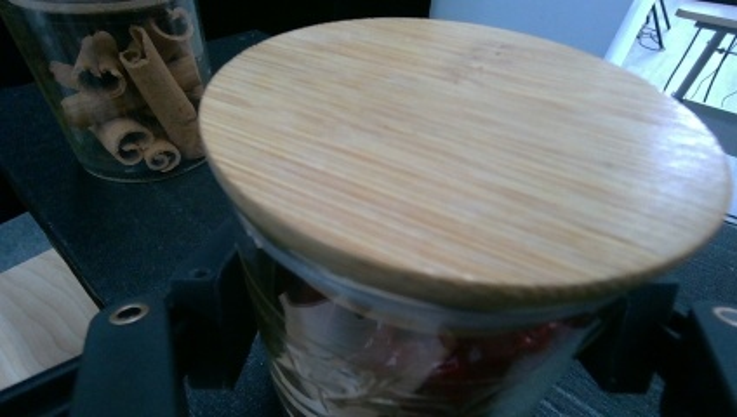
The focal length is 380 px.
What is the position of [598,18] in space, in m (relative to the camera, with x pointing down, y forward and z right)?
(-0.708, 1.376, 0.852)

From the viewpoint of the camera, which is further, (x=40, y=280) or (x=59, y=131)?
(x=40, y=280)

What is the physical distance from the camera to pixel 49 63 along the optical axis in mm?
125

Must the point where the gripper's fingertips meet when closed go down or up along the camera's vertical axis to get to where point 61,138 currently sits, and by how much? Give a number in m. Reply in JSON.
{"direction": "up", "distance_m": 0.042}

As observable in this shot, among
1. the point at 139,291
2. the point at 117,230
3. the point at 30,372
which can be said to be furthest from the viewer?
the point at 30,372

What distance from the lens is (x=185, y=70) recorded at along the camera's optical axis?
0.14 meters

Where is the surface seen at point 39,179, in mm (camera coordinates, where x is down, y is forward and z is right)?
(-12, 150, -131)

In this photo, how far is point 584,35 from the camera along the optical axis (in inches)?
55.84

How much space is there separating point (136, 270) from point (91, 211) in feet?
0.13

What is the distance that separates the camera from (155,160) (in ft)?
0.50

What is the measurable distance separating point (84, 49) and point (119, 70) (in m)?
0.01

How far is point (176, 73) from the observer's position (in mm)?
139

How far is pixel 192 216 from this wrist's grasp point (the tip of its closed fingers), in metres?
0.08

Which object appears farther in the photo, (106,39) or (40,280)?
(40,280)

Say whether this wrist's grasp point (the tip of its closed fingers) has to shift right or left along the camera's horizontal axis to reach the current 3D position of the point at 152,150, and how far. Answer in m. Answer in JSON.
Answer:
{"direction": "left", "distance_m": 0.094}

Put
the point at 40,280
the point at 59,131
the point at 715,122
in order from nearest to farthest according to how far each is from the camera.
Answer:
the point at 59,131 < the point at 40,280 < the point at 715,122

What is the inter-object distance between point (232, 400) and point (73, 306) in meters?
0.34

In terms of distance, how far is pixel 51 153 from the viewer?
0.535ft

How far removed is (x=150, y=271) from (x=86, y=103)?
0.219 feet

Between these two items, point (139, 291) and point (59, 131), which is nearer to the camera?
point (139, 291)

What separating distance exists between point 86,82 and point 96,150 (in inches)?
1.10

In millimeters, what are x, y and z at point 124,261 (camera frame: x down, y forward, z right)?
(17, 124, -80)

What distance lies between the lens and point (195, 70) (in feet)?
0.48

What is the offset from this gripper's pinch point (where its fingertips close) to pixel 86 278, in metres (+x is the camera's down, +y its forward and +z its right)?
(0.013, 0.006, -0.098)

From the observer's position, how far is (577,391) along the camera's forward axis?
103 mm

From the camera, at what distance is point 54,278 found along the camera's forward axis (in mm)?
355

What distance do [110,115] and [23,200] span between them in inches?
1.99
